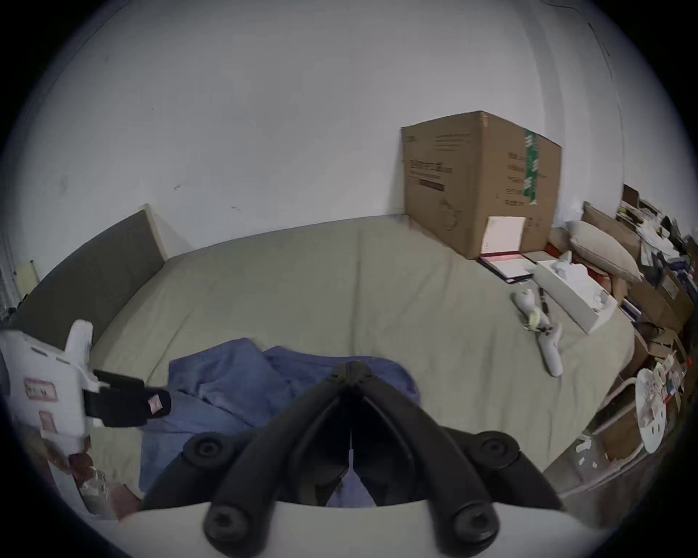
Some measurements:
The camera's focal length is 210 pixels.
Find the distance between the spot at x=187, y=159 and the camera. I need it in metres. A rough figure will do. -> 0.75 metres
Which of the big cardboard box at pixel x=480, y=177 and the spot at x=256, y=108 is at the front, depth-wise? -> the big cardboard box at pixel x=480, y=177
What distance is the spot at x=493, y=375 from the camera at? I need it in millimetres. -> 284 millimetres
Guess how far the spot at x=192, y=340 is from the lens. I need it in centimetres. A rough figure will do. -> 41 centimetres
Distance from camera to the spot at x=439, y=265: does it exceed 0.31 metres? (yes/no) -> yes
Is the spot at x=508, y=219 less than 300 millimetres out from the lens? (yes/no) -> no
